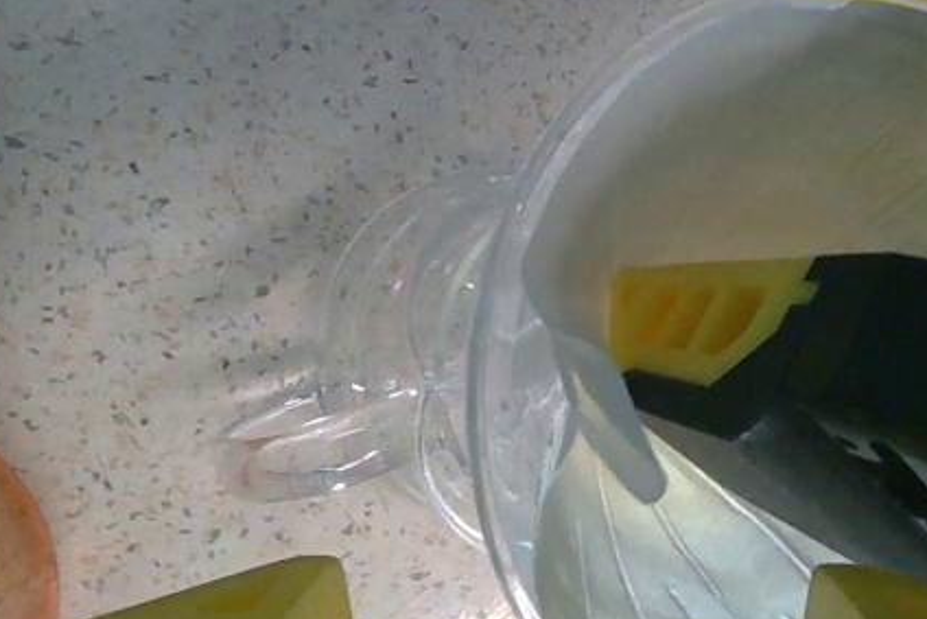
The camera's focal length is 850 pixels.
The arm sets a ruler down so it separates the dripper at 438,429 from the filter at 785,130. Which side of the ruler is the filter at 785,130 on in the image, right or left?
right
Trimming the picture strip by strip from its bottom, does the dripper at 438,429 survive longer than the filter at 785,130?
no
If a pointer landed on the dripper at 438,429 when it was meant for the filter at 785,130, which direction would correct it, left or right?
right
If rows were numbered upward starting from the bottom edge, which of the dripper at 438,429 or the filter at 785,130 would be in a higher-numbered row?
the filter
